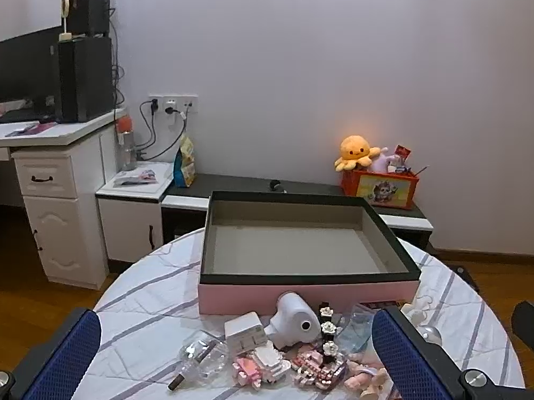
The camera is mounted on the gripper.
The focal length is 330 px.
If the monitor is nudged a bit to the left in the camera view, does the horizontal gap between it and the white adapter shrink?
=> No
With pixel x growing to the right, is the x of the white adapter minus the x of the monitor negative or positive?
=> Positive
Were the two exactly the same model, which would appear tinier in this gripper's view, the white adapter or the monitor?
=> The monitor
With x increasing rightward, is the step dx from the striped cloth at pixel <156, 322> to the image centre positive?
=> Yes
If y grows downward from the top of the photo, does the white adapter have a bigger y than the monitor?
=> Yes
